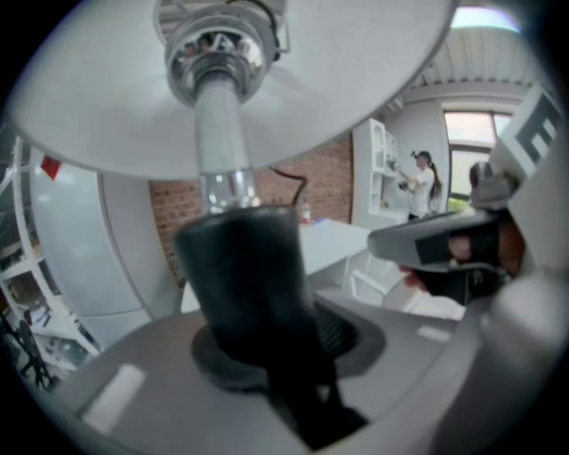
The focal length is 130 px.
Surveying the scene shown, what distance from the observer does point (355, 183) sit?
156.8 centimetres

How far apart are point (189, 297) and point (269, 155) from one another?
555mm

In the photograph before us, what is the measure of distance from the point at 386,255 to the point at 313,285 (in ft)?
3.761

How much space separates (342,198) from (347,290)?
1169 millimetres

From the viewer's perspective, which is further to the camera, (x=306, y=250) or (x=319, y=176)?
(x=319, y=176)

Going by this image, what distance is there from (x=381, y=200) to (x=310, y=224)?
173.5 cm

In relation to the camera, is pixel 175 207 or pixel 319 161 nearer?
pixel 175 207

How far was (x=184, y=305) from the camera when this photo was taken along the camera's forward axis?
0.364m

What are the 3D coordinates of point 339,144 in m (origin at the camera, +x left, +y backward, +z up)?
(-0.639, -1.403, 0.993)

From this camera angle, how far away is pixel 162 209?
0.744 metres

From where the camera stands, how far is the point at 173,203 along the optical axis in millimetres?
781

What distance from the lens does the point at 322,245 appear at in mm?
776

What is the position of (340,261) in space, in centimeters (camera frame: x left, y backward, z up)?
(-35.2, -80.9, -22.5)

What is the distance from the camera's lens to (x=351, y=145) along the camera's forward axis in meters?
1.509

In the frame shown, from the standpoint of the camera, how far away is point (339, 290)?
84.4 cm

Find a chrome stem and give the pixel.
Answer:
(218, 133)

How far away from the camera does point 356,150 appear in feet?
4.711

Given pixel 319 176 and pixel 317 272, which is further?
pixel 319 176
